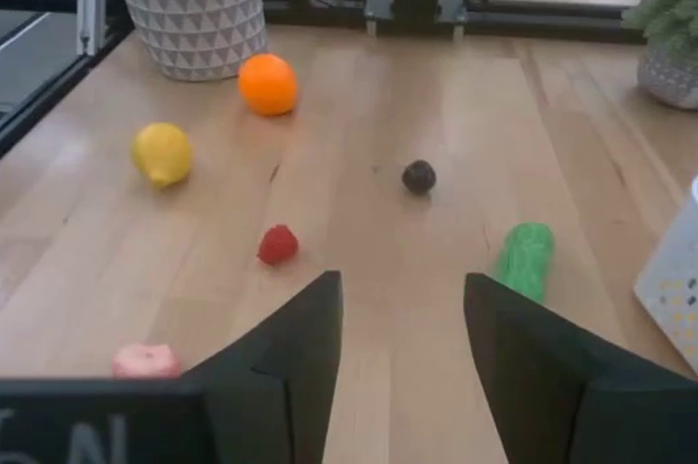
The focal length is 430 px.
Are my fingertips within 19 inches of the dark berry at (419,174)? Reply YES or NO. YES
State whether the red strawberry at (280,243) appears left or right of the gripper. left
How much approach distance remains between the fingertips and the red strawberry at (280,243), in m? 0.161 metres
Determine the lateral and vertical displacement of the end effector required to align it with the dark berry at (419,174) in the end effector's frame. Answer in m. right: 0.029 metres and down: 0.024 metres
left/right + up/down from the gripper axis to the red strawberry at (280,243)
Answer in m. left: 0.068 metres and down: 0.054 metres
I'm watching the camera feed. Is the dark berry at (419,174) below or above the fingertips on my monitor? above
